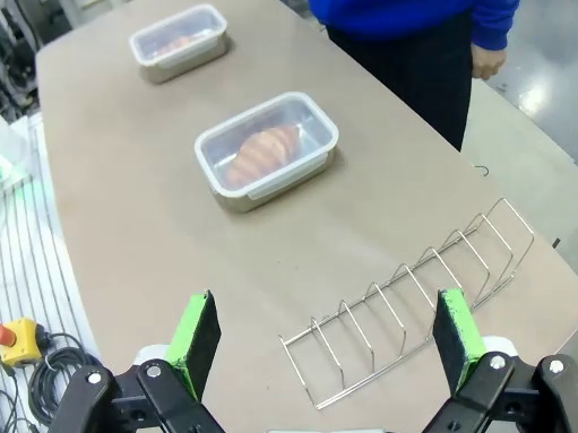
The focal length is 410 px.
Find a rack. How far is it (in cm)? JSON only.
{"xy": [483, 228], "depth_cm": 52.3}
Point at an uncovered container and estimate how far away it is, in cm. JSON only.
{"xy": [290, 110], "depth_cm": 63.7}
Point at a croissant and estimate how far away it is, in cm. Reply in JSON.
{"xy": [267, 152], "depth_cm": 63.8}
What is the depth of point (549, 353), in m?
0.410
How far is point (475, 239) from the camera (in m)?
0.517
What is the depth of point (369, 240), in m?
0.533
